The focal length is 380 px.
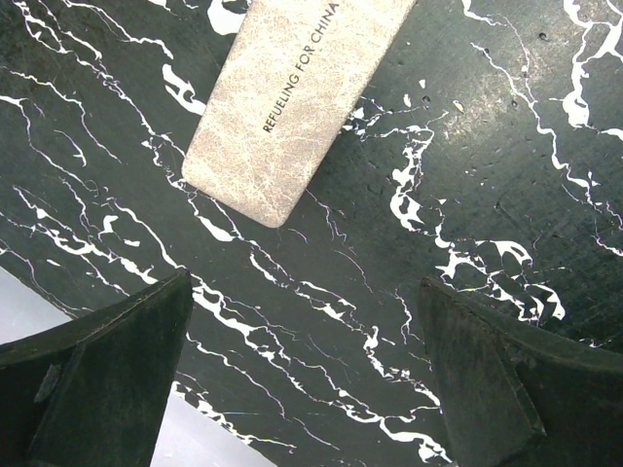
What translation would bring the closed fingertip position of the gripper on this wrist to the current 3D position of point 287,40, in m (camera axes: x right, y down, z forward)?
(-0.006, -0.111, 0.029)

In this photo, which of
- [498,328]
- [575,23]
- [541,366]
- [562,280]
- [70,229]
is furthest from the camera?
[70,229]

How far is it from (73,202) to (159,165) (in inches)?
2.86

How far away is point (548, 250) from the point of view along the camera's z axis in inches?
9.57

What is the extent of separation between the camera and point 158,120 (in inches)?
9.24

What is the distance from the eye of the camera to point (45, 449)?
70 millimetres

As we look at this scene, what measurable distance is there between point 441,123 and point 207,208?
0.509ft

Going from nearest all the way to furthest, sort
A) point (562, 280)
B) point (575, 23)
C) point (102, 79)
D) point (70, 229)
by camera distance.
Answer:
1. point (575, 23)
2. point (102, 79)
3. point (562, 280)
4. point (70, 229)

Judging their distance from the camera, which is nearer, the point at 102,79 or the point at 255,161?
the point at 255,161

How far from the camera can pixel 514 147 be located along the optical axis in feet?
0.722

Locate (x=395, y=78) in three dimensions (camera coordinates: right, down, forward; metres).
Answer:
(0.051, -0.088, 0.212)

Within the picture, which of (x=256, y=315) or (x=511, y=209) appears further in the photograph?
(x=256, y=315)

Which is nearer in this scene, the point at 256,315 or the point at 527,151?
the point at 527,151

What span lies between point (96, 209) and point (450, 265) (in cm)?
24.5

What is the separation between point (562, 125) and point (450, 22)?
0.086 meters

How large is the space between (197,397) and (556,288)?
29.2 centimetres

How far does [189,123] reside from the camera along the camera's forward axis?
0.765 feet

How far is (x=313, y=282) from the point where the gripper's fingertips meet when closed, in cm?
12.2

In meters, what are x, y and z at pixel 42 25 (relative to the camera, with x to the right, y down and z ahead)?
(-0.152, -0.122, 0.219)

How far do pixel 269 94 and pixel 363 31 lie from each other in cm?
5.3

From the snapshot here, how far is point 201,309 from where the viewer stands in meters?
0.290

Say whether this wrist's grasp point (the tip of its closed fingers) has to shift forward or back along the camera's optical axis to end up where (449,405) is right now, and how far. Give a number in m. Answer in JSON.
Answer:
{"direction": "back", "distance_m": 0.036}

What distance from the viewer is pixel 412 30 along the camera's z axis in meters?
0.202

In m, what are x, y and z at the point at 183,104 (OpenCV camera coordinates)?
(-0.073, -0.079, 0.229)

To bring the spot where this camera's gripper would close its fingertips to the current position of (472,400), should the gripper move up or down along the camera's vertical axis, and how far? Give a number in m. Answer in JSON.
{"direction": "down", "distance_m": 0.024}

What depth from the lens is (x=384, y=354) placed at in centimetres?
29.0

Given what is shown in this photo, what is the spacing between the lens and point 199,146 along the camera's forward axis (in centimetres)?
20.3
